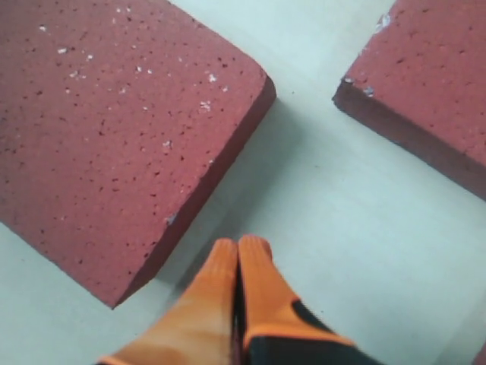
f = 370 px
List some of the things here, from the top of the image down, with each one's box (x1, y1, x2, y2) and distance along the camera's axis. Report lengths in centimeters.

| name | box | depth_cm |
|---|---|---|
| red foam block | [0, 0, 276, 306] | 16.3 |
| red foam block | [333, 0, 486, 199] | 14.6 |

